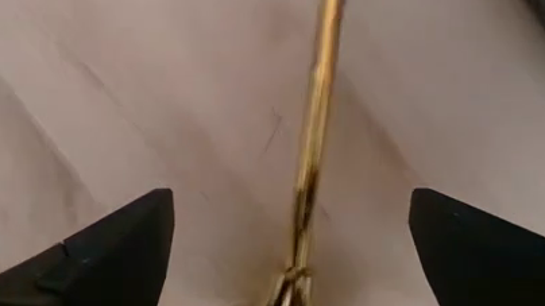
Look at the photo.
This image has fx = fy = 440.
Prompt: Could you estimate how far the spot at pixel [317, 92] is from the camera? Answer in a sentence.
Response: From the viewpoint of this photo, the spot at pixel [317, 92] is 5.5 inches away.

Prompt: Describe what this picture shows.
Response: A thin, shiny gold rod-like object runs down the middle of a pale, streaked surface, with a dark gripper finger at each lower side of the view.

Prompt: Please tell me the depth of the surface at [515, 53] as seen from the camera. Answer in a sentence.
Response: From the viewpoint of this photo, the surface at [515, 53] is 5.3 inches away.

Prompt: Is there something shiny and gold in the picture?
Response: Yes, there is a shiny gold object in the picture.

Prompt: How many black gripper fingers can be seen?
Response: Two black gripper fingers can be seen.

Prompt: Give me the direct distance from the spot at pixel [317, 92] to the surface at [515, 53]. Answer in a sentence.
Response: The real-world distance between the spot at pixel [317, 92] and the surface at [515, 53] is approximately 2.4 inches.

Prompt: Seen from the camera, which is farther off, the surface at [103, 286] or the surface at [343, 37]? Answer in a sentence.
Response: Checking the surface at [103, 286] against the surface at [343, 37], the farther from the camera turns out to be the surface at [343, 37].

